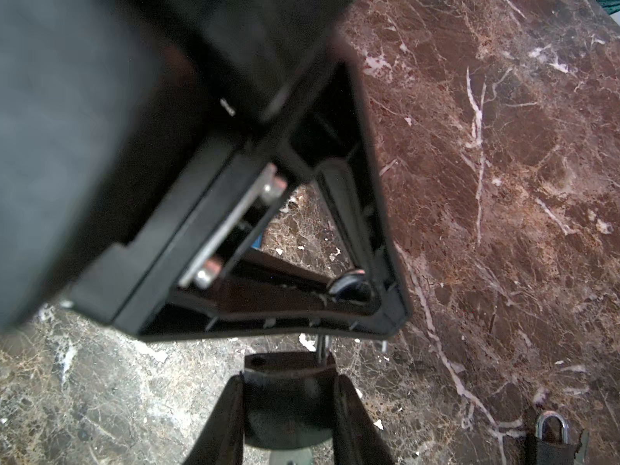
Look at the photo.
### Check: pixel x=407, y=241 nearer than 0.1 meters to camera?
no

### Need depth of pixel x=448, y=294 from the camera. Answer in a sentence.
It's about 0.250 meters away.

### Pixel x=324, y=434 is how far from the camera? Tell me briefly.
Somewhere near 0.076 meters.

### Tell me the distance from the viewpoint to pixel x=456, y=305. Tell me briefly.
Somewhere near 0.249 meters.

